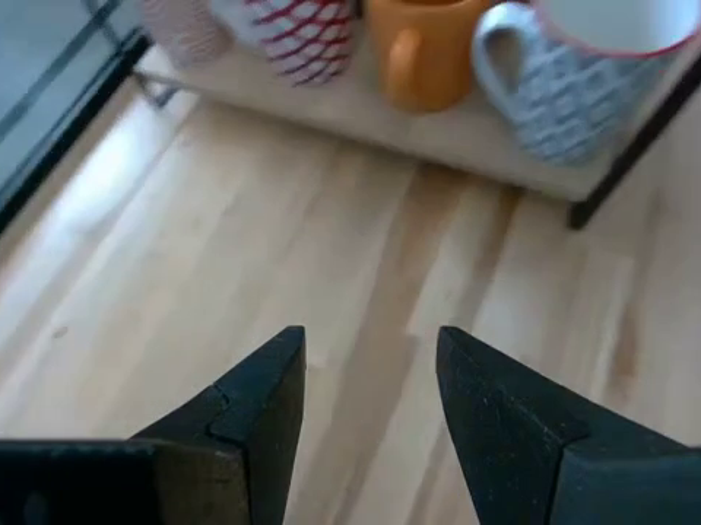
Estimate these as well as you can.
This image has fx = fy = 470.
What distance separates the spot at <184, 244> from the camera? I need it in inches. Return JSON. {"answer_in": 15.4}
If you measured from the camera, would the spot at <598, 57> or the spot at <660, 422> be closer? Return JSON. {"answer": "spot at <598, 57>"}
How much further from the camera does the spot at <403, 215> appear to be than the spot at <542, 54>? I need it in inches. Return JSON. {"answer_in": 4.7}
